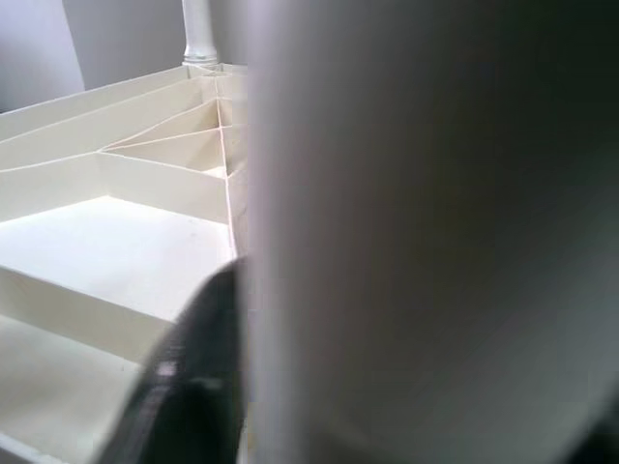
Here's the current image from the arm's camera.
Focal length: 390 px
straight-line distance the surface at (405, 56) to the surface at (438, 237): 3.3 centimetres.
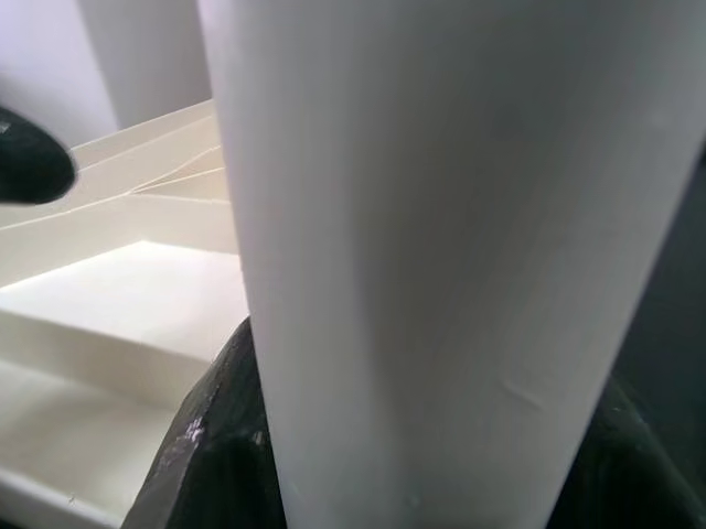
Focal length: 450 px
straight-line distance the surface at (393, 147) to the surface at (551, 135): 1.6 centimetres.
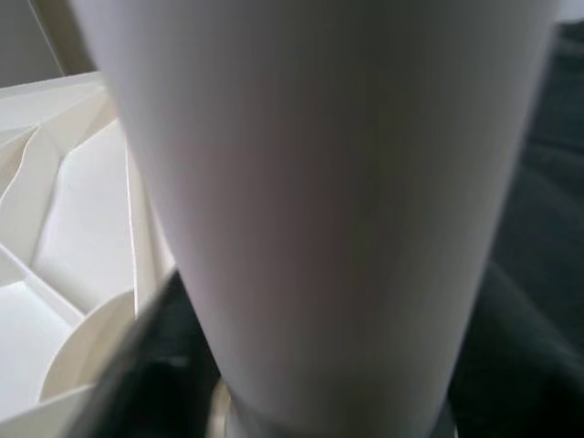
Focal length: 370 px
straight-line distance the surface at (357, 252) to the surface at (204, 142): 2.7 centimetres.
